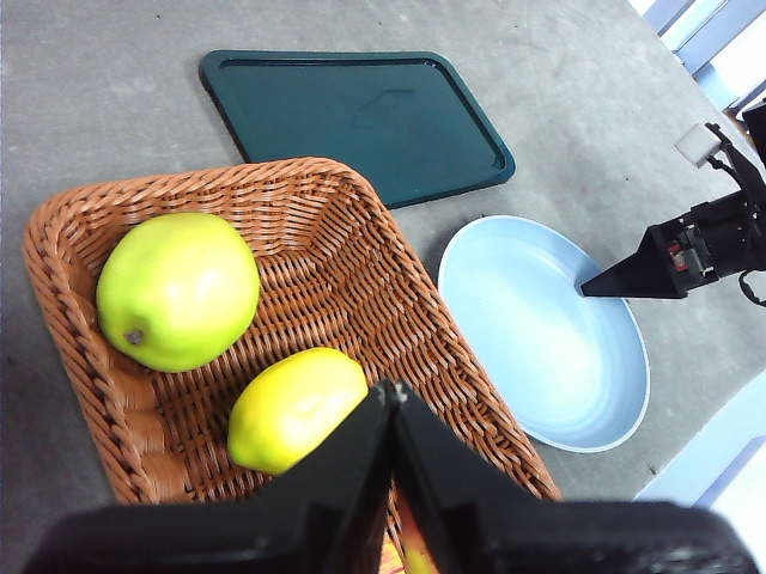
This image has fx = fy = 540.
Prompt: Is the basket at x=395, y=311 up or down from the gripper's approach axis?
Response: down

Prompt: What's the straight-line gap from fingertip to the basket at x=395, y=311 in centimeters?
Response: 21.1

